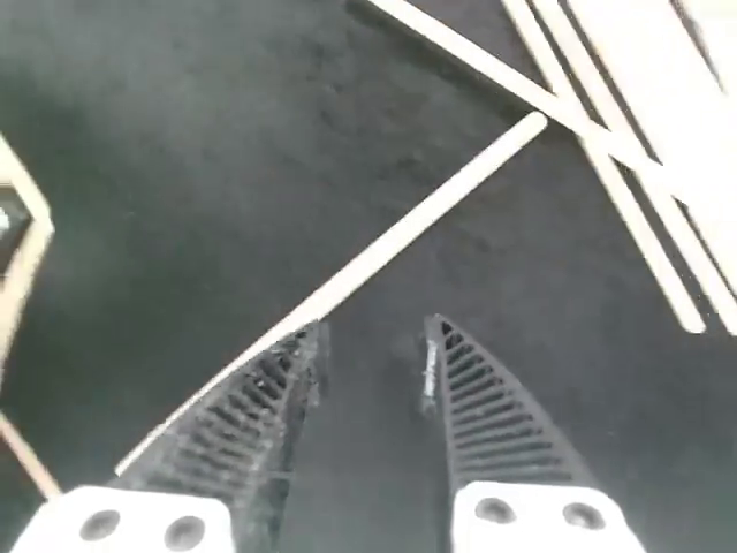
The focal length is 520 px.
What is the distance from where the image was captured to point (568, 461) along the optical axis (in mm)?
90

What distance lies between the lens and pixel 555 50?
178mm

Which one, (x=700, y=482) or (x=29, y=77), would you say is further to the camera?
(x=700, y=482)

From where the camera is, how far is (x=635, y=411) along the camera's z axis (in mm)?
188

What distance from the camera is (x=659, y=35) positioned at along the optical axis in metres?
0.18

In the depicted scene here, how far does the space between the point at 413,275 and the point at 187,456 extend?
0.347 ft

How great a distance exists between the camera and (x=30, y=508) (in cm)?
17.6

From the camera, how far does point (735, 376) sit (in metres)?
0.19

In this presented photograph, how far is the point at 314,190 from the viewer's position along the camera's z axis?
0.578 feet

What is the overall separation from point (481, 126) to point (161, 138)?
10.7 cm

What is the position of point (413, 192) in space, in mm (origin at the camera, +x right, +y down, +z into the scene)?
(18, -26, 178)

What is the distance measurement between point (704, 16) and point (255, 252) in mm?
174

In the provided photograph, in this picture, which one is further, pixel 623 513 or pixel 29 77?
pixel 623 513

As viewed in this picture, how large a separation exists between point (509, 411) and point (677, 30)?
0.16 metres

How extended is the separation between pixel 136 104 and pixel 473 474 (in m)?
0.15

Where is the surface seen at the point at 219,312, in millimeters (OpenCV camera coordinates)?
(-48, 15, 177)

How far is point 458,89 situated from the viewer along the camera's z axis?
6.97 inches

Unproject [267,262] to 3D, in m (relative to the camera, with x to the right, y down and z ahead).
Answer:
(-0.032, -0.003, 0.177)

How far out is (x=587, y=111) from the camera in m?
0.18

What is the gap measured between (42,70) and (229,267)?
0.284 ft
